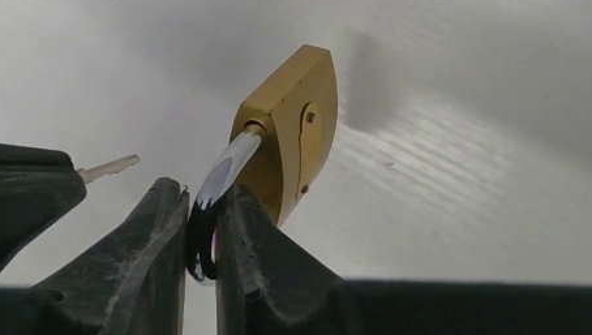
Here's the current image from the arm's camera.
Question: Which object lies further away from the lens, the brass padlock at (291, 131) or the spot at pixel (146, 313)? Answer in JSON.
Answer: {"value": "brass padlock at (291, 131)"}

Question: Which of the spot at pixel (503, 278) and the spot at pixel (141, 306) is at the greater distance from the camera? Answer in JSON.
Answer: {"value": "spot at pixel (503, 278)"}

Question: The spot at pixel (556, 149) and the spot at pixel (224, 183): which is further from the camera? Answer in JSON.
Answer: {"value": "spot at pixel (556, 149)"}

Question: distance from camera to the spot at pixel (575, 209) (millimetres)? No need to be exact. Answer in JSON.
Answer: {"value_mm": 193}

